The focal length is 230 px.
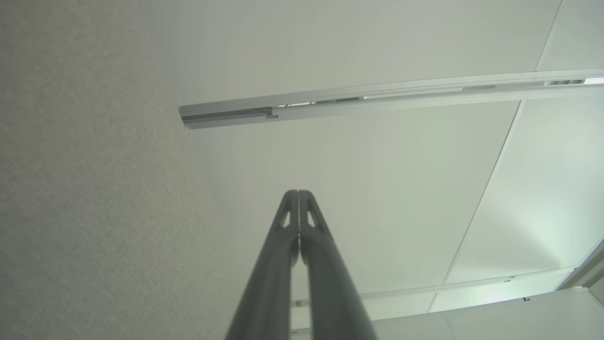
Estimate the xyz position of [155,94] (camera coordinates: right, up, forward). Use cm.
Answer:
(-18.6, 11.0, 28.9)

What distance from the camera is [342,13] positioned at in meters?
0.542

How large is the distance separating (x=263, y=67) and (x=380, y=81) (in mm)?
323

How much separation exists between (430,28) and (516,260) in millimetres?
1294

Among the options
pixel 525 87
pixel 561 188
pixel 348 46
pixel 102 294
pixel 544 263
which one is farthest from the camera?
pixel 544 263

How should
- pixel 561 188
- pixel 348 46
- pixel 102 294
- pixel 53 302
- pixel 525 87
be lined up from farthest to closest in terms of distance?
pixel 561 188 → pixel 525 87 → pixel 348 46 → pixel 102 294 → pixel 53 302

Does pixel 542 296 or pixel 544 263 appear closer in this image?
pixel 544 263

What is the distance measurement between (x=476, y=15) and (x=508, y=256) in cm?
117.6

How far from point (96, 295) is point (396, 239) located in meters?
1.023

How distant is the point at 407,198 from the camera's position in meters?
0.883

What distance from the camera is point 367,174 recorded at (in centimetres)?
80.8

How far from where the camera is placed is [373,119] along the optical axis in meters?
0.704

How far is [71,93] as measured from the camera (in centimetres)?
16.5

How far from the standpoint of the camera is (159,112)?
293 mm

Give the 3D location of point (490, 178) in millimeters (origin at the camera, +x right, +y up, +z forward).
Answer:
(717, 7, 864)

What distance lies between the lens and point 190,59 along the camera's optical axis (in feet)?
1.810

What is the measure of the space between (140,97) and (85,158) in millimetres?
113

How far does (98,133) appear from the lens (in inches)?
7.35

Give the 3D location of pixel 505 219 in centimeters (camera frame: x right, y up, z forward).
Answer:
(89.3, -17.1, 99.2)

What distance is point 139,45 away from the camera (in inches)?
10.47

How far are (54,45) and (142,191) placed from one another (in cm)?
13.5

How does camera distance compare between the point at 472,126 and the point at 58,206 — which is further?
the point at 472,126
